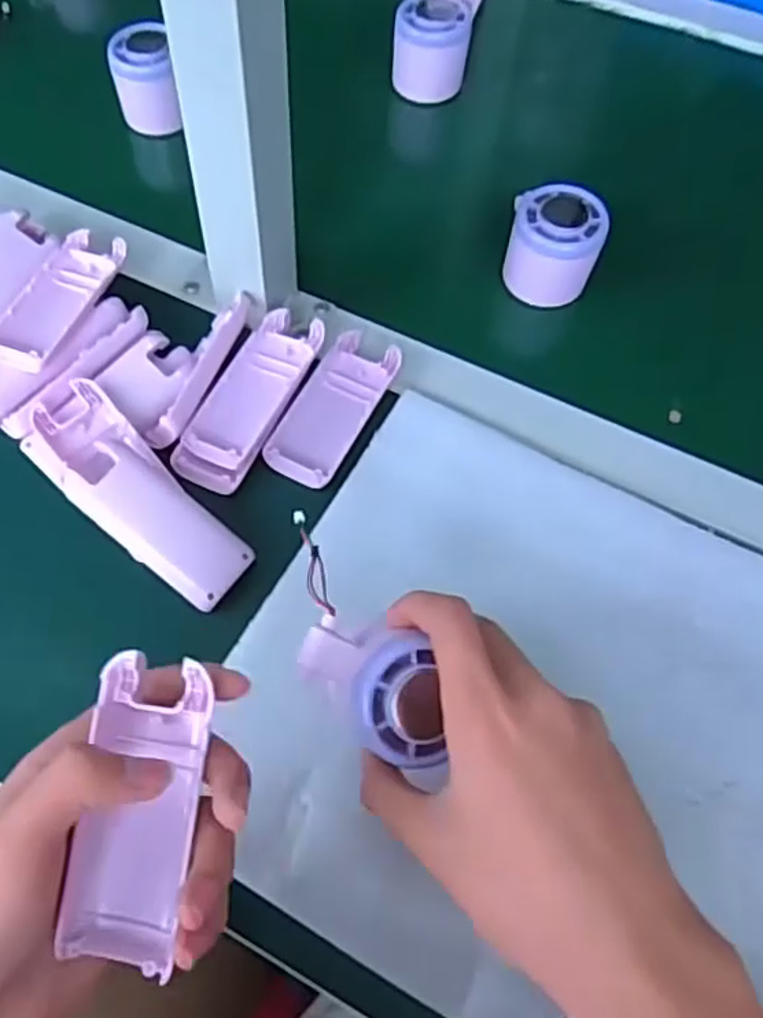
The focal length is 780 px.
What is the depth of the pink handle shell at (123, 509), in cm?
42.3
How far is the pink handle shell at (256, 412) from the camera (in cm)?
45.4
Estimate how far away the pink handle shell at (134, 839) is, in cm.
27.7
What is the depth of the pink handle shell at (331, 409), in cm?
46.6
